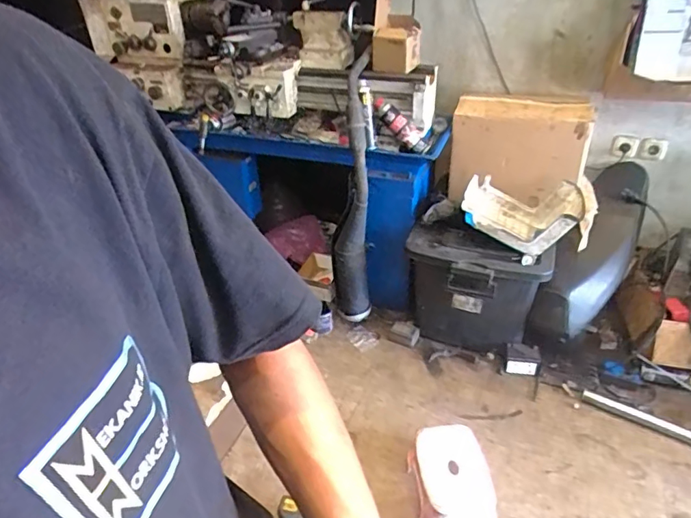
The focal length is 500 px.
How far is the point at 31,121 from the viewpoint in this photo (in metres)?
0.20

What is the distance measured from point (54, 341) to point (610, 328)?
2.16 m

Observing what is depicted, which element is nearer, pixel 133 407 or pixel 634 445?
pixel 133 407

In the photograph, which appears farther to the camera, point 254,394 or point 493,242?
point 493,242

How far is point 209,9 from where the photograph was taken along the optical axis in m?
2.26

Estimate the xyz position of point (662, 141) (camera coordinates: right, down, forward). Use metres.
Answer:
(1.100, -0.409, 1.744)

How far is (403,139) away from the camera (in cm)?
183.6

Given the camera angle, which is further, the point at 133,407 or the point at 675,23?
the point at 675,23

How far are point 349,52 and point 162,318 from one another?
6.225 ft

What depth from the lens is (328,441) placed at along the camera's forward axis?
0.39 meters

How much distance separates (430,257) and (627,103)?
81.1 centimetres

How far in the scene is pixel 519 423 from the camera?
5.542 ft

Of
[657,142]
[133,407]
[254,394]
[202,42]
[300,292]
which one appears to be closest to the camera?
[133,407]

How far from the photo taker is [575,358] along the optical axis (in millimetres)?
1804

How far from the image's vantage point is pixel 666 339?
167.7cm

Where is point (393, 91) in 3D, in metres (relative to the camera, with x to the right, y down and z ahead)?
(0.176, -0.623, 1.863)

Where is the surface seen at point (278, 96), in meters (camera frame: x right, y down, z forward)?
(-0.259, -0.634, 1.952)

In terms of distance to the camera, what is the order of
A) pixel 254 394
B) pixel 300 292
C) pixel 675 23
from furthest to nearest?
pixel 675 23 → pixel 254 394 → pixel 300 292

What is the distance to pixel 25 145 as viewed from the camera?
7.71 inches

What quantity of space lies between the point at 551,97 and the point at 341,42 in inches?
34.35

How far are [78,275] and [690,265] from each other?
1.88 m

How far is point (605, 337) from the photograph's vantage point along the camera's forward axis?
2.02 meters

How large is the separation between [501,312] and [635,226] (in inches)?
22.29
